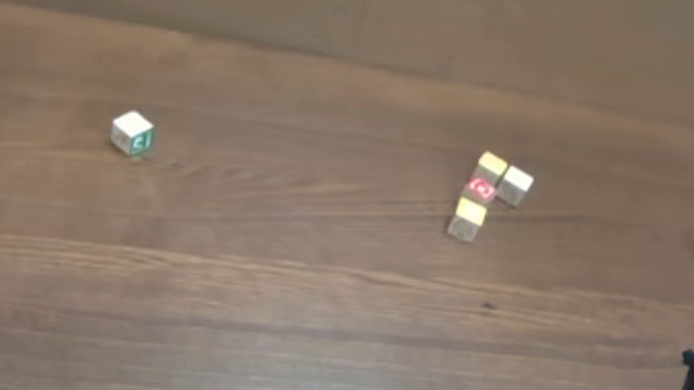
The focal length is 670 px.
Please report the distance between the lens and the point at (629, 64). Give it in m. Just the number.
0.993

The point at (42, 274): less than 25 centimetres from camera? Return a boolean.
false

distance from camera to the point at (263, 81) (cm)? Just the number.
84.0

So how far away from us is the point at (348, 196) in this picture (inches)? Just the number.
29.0

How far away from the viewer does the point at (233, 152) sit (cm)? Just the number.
73.2

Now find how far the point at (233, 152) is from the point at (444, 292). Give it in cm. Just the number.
27.0

